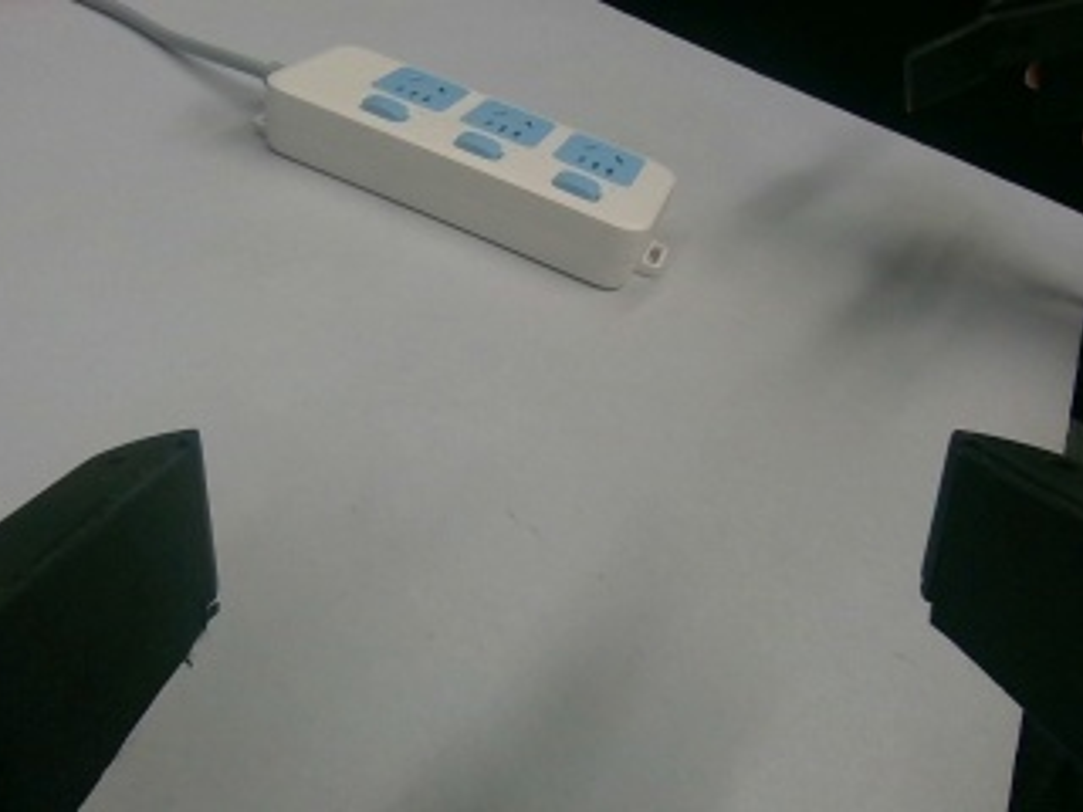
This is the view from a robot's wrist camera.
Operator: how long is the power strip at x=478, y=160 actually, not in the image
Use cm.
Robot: I'd say 16.6 centimeters.
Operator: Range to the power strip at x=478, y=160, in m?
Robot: The camera is 0.281 meters from the power strip at x=478, y=160.
